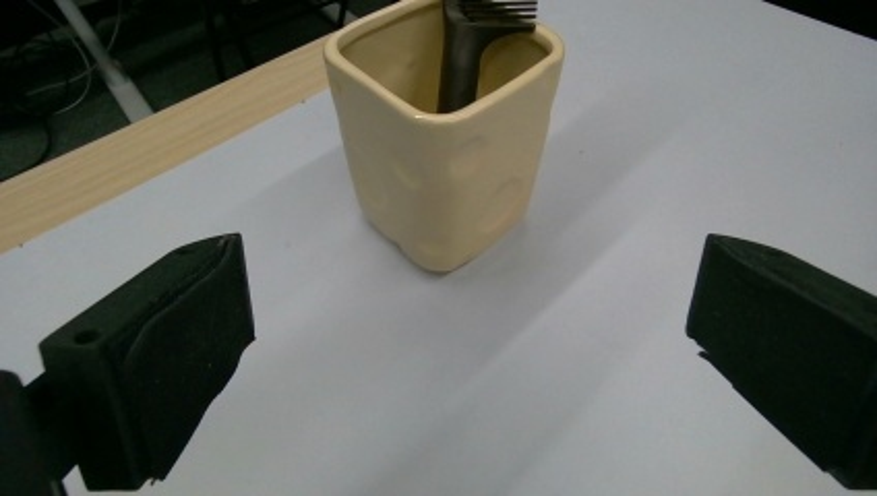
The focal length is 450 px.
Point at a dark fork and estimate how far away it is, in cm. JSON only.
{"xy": [478, 42], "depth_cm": 20.2}
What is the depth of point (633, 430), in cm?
20.2
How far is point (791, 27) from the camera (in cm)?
39.6
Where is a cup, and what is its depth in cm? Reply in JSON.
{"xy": [447, 145], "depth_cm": 16.6}
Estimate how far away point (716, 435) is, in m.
0.201
